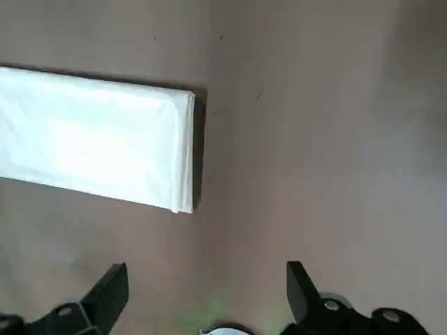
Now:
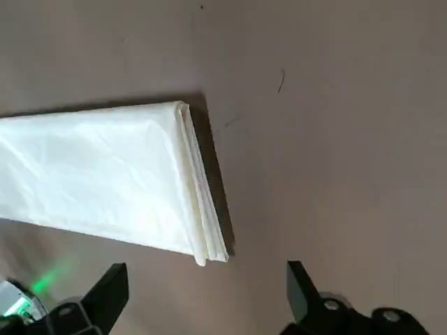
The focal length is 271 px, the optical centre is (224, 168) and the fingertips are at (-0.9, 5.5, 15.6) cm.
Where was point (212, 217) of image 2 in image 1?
[190, 179]
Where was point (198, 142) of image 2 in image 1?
[193, 123]
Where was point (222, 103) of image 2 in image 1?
[218, 99]
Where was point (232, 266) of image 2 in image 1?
[193, 217]
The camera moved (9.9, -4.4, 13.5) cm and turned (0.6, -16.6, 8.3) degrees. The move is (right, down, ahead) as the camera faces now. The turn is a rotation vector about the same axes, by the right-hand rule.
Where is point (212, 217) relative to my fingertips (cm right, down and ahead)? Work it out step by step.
Same point in image 1: (190, 179)
Lens distortion: small
With the camera's turn undone = (190, 179) rotated by (-0.6, 16.6, -8.3) degrees = (271, 181)
Shift in x = 271 - 212 = 59 px
Pixels from centre = 271 - 224 = 47 px
Depth = (focal length · move right - pixels from centre · move ahead) / shift = (271 · 9.9 - 47 · 13.5) / 59 = (2682.9 - 634.5) / 59 = 2048.4 / 59 = 34.7 cm
Right of the camera = (x - centre x) · depth / focal length = (212 - 224) · 34.7 / 271 = -1.5 cm
Down from the camera = (y - centre y) · depth / focal length = (217 - 168) · 34.7 / 271 = 6.3 cm
From the fingertips = (right, down, depth) - fingertips = (-1.5, 6.3, 34.7) - (-0.9, 5.5, 15.6) = (-0.6, 0.8, 19.1) cm
Would the fingertips close on that exact spot? no
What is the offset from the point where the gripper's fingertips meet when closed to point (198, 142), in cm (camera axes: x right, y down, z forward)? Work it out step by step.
Same point in image 1: (193, 123)
Lens distortion: small
With the camera's turn undone = (193, 123) rotated by (-0.6, 16.6, -8.3) degrees = (266, 125)
Shift in x = 266 - 198 = 68 px
Pixels from centre = 266 - 224 = 42 px
Depth = (focal length · move right - pixels from centre · move ahead) / shift = (271 · 9.9 - 42 · 13.5) / 68 = (2682.9 - 567) / 68 = 2115.9 / 68 = 31.1 cm
Right of the camera = (x - centre x) · depth / focal length = (198 - 224) · 31.1 / 271 = -3.0 cm
Down from the camera = (y - centre y) · depth / focal length = (142 - 168) · 31.1 / 271 = -3.0 cm
From the fingertips = (right, down, depth) - fingertips = (-3.0, -3.0, 31.1) - (-0.9, 5.5, 15.6) = (-2.1, -8.5, 15.5) cm
Would the fingertips close on that exact spot? no
